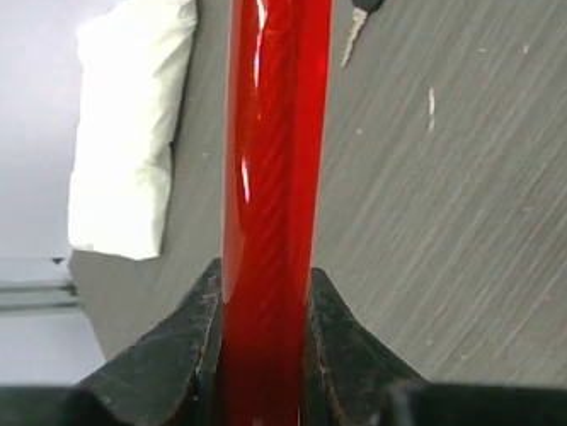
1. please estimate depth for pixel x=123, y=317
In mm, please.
~656 mm
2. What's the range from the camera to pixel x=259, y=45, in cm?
~8.5 cm
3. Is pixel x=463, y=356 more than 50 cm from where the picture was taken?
nope
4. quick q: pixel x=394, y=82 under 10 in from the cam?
nope
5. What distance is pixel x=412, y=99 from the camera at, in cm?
~37.9 cm
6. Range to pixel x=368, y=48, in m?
~0.406 m
